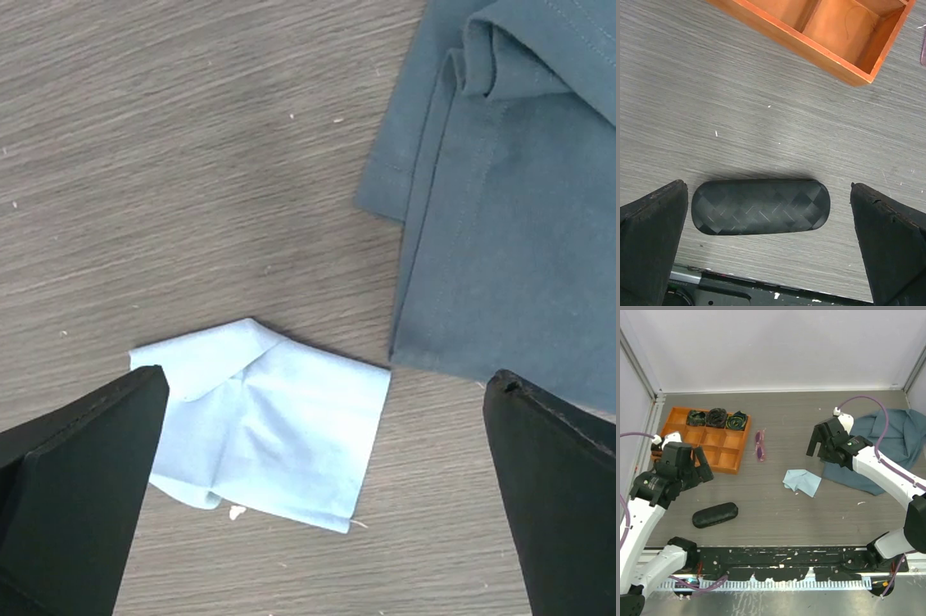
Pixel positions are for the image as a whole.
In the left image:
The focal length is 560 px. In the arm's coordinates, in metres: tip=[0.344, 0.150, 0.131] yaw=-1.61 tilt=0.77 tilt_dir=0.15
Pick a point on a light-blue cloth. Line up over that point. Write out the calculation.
Light-blue cloth: at (261, 425)
Spot straight below the gripper: (369, 323)
Offset right in the image ≈ -0.053 m
Offset up in the image ≈ -0.052 m
Image right, in the arm's axes = (cos(yaw), sin(yaw)) = (cos(-1.61), sin(-1.61)) = (-0.039, -0.999)
Image up, in the arm's axes = (-sin(yaw), cos(yaw)) = (0.999, -0.039)
Move = offset right * image right + offset up * image up = -0.053 * (-0.039, -0.999) + (-0.052) * (0.999, -0.039) = (-0.050, 0.055) m
Goal = tip + move = (0.344, 0.150) + (-0.050, 0.055) = (0.294, 0.205) m
Distance to move = sqrt((-0.050)^2 + 0.055^2) = 0.074 m
Lined up before the move (within 0.02 m)? 0.074 >= 0.02, so no
